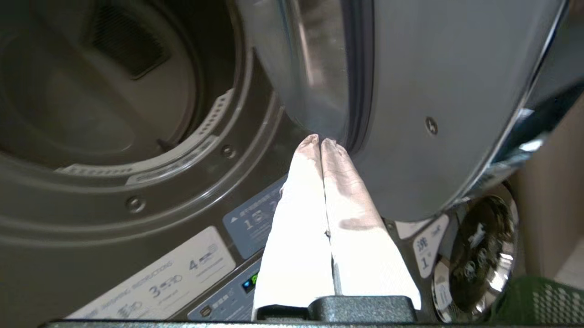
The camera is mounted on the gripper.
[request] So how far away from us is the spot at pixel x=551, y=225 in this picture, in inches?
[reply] 49.9 inches
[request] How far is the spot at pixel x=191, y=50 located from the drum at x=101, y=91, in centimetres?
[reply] 32.2 centimetres
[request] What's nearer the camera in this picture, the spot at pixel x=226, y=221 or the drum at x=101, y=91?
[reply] the spot at pixel x=226, y=221
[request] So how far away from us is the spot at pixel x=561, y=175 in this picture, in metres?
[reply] 1.144 metres
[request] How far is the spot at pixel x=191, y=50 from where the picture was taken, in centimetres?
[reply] 105.1 centimetres
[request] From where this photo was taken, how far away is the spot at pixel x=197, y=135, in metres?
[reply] 0.503 metres
